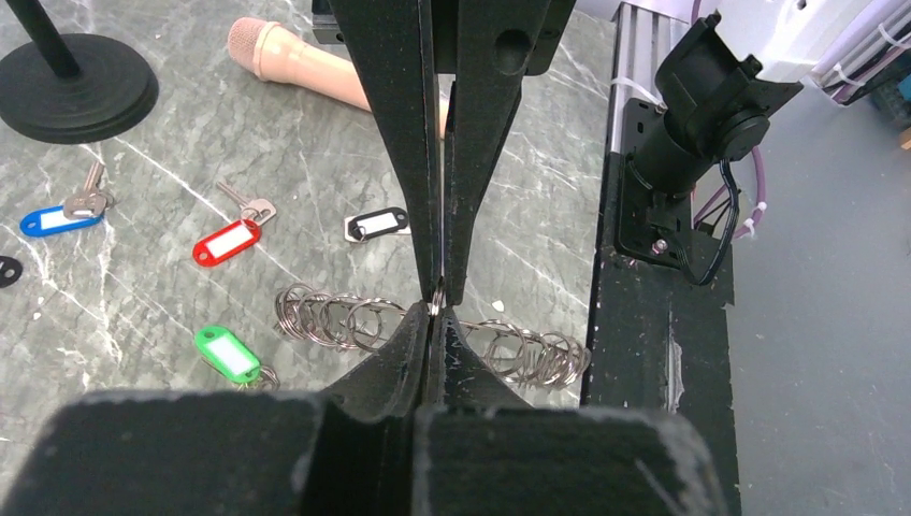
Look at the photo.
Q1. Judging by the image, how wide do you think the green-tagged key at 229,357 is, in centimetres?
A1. Best guess: 2.2 centimetres.

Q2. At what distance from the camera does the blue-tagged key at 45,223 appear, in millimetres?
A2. It's about 318 millimetres away.

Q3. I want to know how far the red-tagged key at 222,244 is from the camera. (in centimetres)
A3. I'd estimate 33.5 centimetres.

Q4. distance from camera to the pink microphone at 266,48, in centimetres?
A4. It's roughly 38.8 centimetres from the lens.

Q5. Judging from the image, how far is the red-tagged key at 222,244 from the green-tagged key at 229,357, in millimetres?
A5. The distance is about 87 millimetres.

